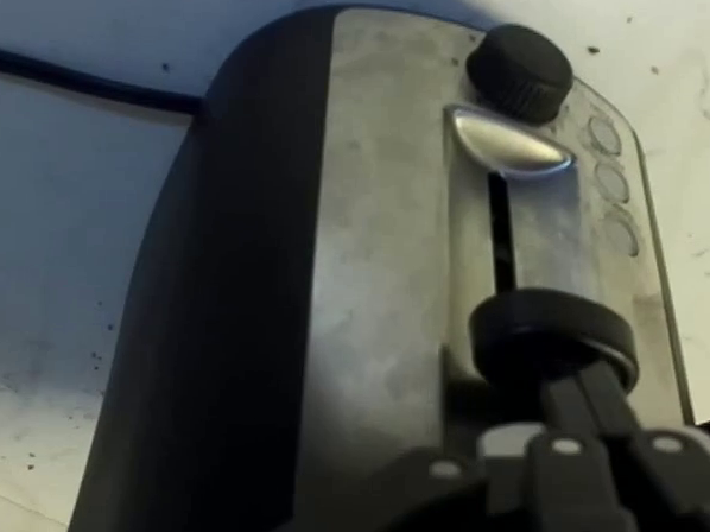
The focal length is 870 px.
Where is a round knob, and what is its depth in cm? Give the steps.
Position in the image: (518, 63)
Endpoints: (479, 44), (561, 102)
Span in pixels = √((561 − 479)² + (102 − 44)²) = 100 px
True span ≈ 2.7 cm
Depth = focal length × true span / span in pixels = 870 × 2.7 / 100 = 23.5 cm
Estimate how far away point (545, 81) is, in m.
0.229
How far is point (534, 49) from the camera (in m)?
0.234
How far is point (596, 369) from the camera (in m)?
0.158
